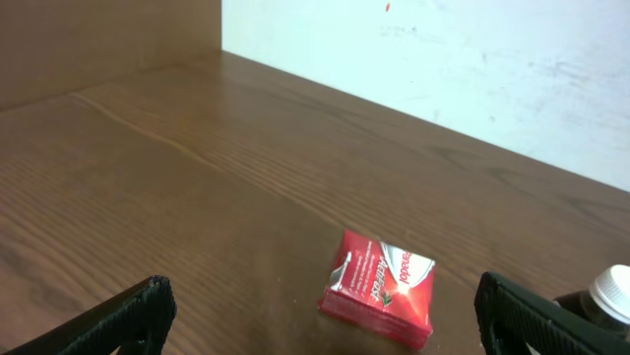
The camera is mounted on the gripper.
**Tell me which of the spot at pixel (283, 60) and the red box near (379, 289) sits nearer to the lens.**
the red box near (379, 289)

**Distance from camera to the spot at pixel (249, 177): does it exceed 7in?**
yes

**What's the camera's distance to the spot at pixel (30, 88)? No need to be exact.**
0.44m or so.

